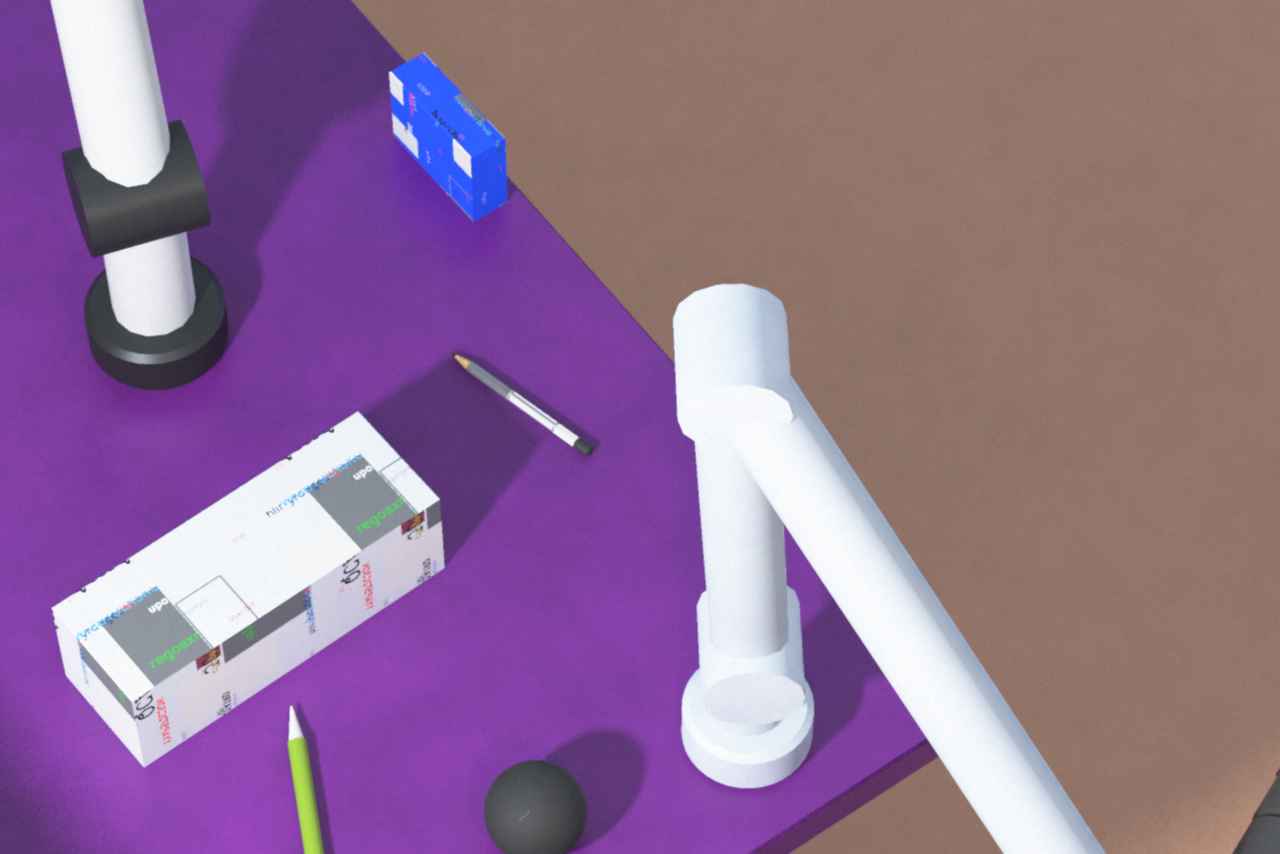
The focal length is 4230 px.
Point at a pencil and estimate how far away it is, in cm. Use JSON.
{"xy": [526, 406], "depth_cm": 250.1}
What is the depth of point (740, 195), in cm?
366.6
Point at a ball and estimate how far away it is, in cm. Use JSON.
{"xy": [535, 809], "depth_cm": 229.4}
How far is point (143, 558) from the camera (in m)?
2.361
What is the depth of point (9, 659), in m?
2.410
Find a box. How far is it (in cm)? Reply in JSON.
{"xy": [449, 137], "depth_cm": 254.4}
